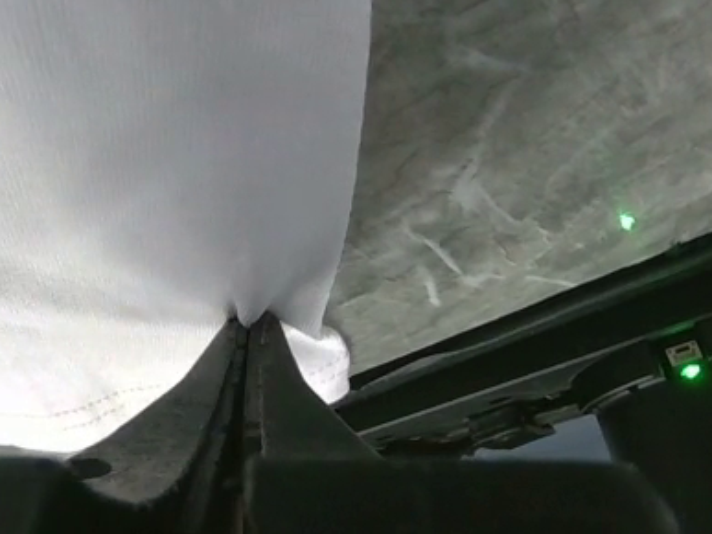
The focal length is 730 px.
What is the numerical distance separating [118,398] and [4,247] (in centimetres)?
7.1

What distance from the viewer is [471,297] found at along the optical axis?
0.16 meters

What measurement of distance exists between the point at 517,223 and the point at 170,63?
0.237ft

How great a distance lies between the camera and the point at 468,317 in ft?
0.57

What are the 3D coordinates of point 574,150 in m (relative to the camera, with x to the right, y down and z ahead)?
(0.033, -0.018, 0.113)

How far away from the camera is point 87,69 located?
83 mm

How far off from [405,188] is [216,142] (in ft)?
0.10

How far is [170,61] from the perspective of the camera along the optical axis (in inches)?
3.31

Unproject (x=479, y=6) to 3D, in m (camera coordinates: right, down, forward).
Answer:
(0.013, -0.028, 0.080)

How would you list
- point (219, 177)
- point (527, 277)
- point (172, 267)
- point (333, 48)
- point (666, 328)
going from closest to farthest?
point (333, 48)
point (219, 177)
point (172, 267)
point (527, 277)
point (666, 328)

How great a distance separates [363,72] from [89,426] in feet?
0.46

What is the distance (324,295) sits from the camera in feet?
0.47

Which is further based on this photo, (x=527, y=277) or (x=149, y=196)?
(x=527, y=277)

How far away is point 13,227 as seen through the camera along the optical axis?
0.11 m

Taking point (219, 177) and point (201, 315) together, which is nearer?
point (219, 177)

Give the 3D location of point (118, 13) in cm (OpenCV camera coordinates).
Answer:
(-2.6, -2.8, 7.7)

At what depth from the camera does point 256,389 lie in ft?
0.33

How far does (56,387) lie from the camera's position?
0.16 meters

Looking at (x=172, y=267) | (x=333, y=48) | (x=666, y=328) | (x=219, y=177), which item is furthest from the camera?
(x=666, y=328)

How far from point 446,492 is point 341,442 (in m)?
0.05

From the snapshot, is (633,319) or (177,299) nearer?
(177,299)

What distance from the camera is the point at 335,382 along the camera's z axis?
0.625 ft
